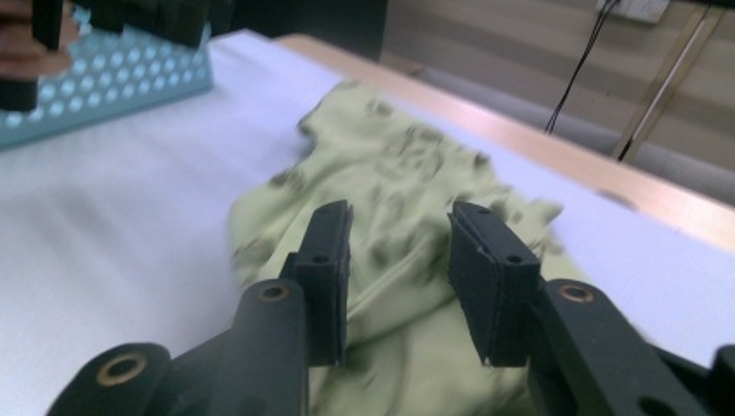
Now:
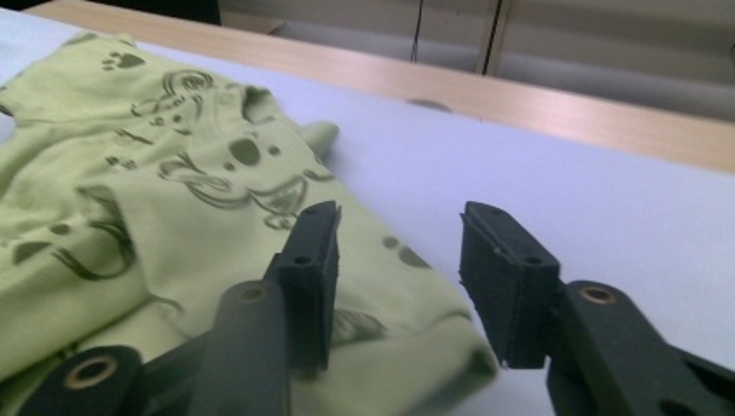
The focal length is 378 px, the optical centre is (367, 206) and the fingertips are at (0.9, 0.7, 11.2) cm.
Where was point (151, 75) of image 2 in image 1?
[398, 124]
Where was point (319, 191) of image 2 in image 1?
[552, 261]
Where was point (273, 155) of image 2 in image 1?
[514, 221]
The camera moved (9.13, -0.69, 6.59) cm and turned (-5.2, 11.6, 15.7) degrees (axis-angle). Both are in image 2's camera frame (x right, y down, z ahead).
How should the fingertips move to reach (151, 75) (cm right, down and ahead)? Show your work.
In image 1: (398, 124)
Lens distortion: small
Without the rotation = (398, 124) rotated by (5.2, -11.6, -15.7) degrees = (293, 92)
Disparity in x = 293 - 151 = 142 px
Pixels from centre = 293 - 367 = -74 px
Depth = (focal length × move right - pixels from centre × move ahead) / disparity = (378 × 9.13 - (-74) × 6.59) / 142 = (3451.14 - (-487.66)) / 142 = 3938.8 / 142 = 27.7 cm
Right of the camera = (x - centre x) × depth / focal length = (151 - 367) × 27.7 / 378 = -15.8 cm
Down from the camera = (y - centre y) × depth / focal length = (75 - 206) × 27.7 / 378 = -9.6 cm
From the fingertips = (right, down, depth) - fingertips = (-15.8, -9.6, 27.7) - (0.9, 0.7, 11.2) = (-16.7, -10.3, 16.5) cm
If I closed now, would that point be between the fingertips? no
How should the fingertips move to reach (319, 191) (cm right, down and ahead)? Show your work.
In image 1: (552, 261)
Lens distortion: small
Without the rotation = (552, 261) rotated by (5.2, -11.6, -15.7) degrees = (468, 186)
Disparity in x = 468 - 319 = 149 px
Pixels from centre = 468 - 367 = 101 px
Depth = (focal length × move right - pixels from centre × move ahead) / disparity = (378 × 9.13 - 101 × 6.59) / 149 = (3451.14 - 665.59) / 149 = 2785.55 / 149 = 18.7 cm
Right of the camera = (x - centre x) × depth / focal length = (319 - 367) × 18.7 / 378 = -2.4 cm
Down from the camera = (y - centre y) × depth / focal length = (191 - 206) × 18.7 / 378 = -0.7 cm
From the fingertips = (right, down, depth) - fingertips = (-2.4, -0.7, 18.7) - (0.9, 0.7, 11.2) = (-3.3, -1.4, 7.5) cm
If I closed now, would that point be between the fingertips? no
